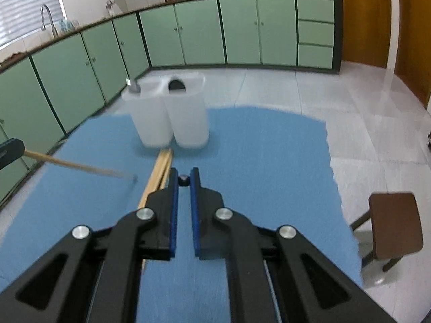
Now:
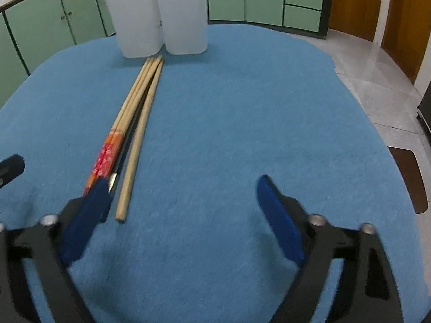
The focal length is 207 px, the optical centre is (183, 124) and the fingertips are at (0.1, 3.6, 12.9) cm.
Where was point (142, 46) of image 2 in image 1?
[157, 137]
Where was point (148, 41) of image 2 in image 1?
[161, 134]
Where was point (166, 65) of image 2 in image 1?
[175, 158]
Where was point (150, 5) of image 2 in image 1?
[161, 111]
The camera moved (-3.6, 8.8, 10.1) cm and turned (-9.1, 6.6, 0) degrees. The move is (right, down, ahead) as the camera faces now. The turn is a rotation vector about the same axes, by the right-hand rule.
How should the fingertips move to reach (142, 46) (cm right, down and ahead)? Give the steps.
Same point in image 1: (157, 137)
Lens distortion: too large to triangulate
Estimated depth: about 30.2 cm
Right of the camera: about -6.4 cm
Down from the camera: about -12.2 cm
Offset = (right, down, depth) - fingertips = (-6.4, -12.2, 30.2) - (0.1, 3.6, 12.9) = (-6.5, -15.8, 17.3) cm
Between the fingers? no
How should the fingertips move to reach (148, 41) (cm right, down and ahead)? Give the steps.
Same point in image 1: (161, 134)
Lens distortion: too large to triangulate
Estimated depth: about 29.8 cm
Right of the camera: about -5.4 cm
Down from the camera: about -12.9 cm
Offset = (right, down, depth) - fingertips = (-5.4, -12.9, 29.8) - (0.1, 3.6, 12.9) = (-5.5, -16.5, 16.9) cm
Between the fingers? no
